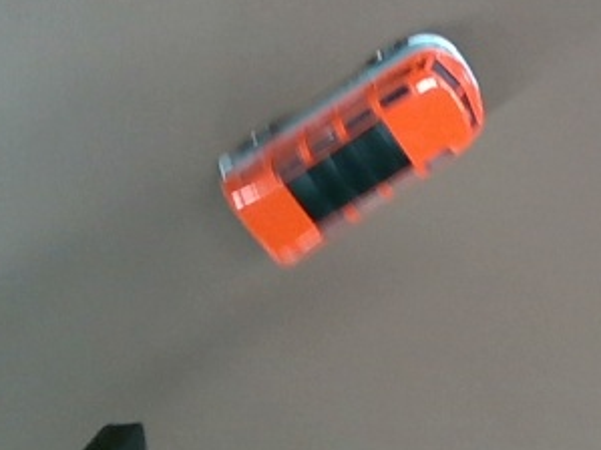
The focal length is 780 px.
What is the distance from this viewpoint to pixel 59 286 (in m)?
0.42

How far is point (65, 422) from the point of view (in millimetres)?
452

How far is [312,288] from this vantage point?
1.374 ft

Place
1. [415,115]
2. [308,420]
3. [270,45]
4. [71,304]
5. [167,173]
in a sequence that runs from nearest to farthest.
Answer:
[415,115]
[270,45]
[167,173]
[71,304]
[308,420]

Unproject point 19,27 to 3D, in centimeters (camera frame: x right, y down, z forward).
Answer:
(-12.5, -9.0, 36.8)

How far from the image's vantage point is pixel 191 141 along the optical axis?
38.8cm

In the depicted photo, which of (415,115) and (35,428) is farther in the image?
(35,428)

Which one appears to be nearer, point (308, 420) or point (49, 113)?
point (49, 113)

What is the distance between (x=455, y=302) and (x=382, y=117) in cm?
13.9

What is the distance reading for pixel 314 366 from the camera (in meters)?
0.44

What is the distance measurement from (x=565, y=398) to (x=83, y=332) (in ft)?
0.88

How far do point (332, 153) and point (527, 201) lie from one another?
0.12m

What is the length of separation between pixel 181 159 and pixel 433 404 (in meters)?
0.20

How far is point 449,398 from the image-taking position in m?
0.45

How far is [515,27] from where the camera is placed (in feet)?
1.18

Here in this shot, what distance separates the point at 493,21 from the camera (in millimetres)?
360

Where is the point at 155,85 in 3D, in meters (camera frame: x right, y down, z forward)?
(-0.067, -0.066, 0.377)

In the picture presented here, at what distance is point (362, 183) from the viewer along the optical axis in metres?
0.34

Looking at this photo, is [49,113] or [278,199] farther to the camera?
[49,113]

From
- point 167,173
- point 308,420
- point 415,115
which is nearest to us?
point 415,115

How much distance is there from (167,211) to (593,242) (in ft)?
0.73

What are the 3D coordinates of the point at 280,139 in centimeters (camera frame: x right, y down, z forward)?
(-0.8, -3.9, 35.4)

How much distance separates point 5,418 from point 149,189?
15.2cm
